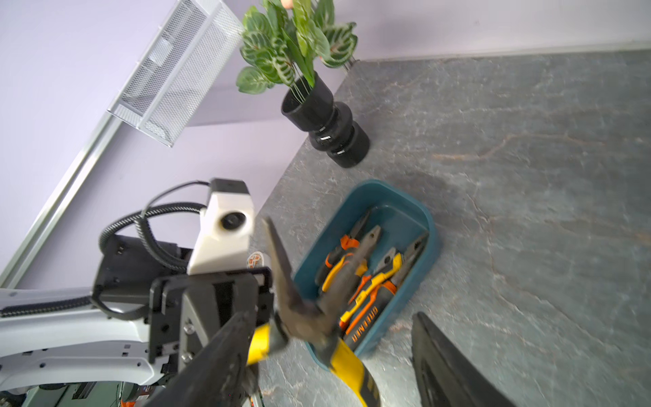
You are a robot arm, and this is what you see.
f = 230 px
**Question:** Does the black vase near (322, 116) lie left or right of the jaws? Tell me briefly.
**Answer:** With respect to the fingers, the black vase near (322, 116) is located on the left.

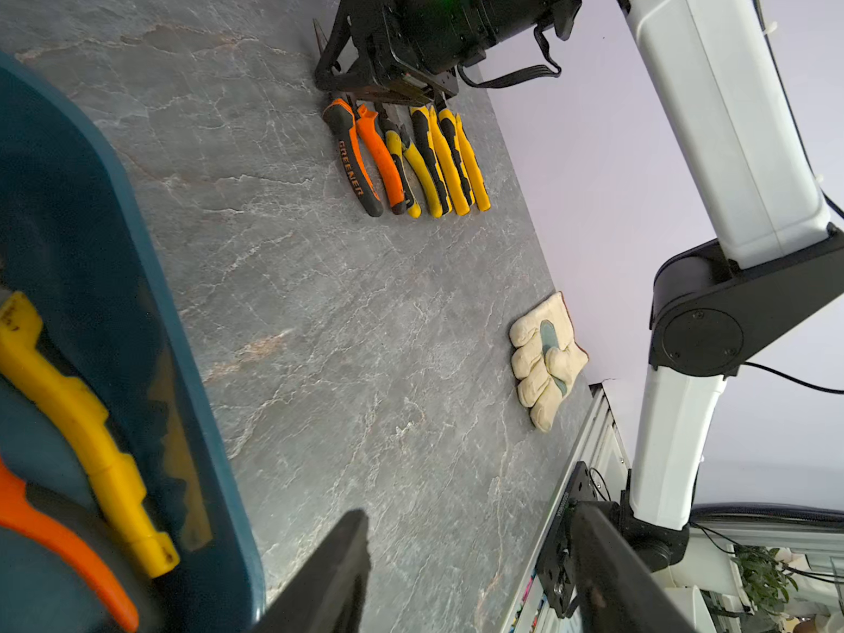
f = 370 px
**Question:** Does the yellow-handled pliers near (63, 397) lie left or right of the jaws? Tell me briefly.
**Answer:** With respect to the fingers, the yellow-handled pliers near (63, 397) is located on the left.

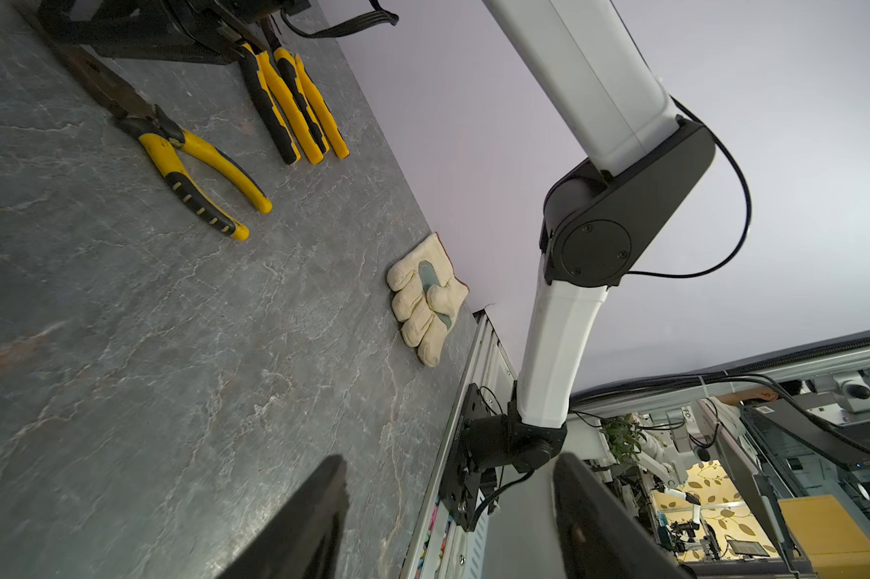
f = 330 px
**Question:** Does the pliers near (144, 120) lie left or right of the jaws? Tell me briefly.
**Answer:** With respect to the fingers, the pliers near (144, 120) is located on the left.

